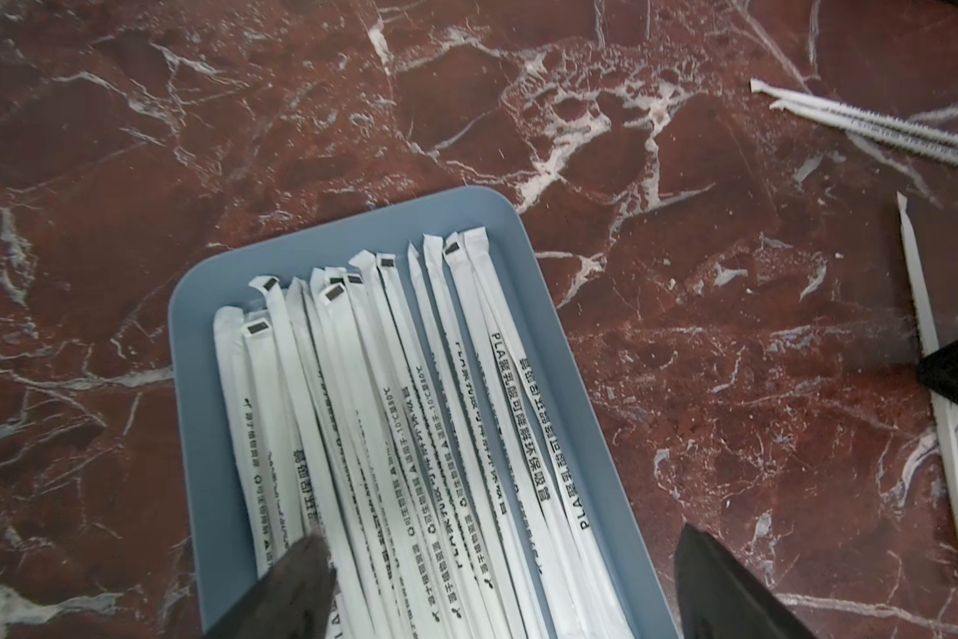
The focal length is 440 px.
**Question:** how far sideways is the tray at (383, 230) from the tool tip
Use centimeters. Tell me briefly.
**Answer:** Something like 6.9 centimeters to the left.

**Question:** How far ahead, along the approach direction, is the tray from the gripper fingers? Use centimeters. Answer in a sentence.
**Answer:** I'd say 18.3 centimeters.

